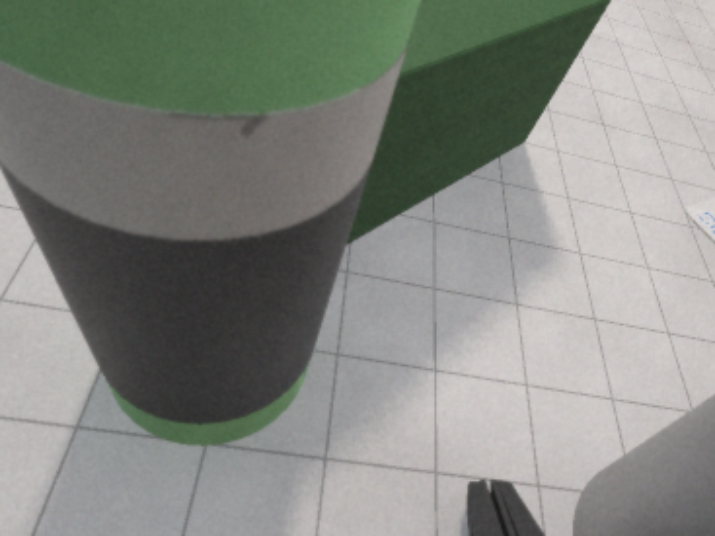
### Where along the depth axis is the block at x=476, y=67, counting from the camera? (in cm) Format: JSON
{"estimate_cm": 12.8}

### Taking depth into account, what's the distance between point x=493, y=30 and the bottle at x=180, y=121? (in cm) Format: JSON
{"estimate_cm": 11.0}

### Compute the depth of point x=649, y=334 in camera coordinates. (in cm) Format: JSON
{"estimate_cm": 15.9}

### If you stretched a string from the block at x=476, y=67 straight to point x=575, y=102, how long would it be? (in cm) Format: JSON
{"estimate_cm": 12.8}

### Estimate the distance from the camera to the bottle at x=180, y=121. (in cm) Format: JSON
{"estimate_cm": 4.2}

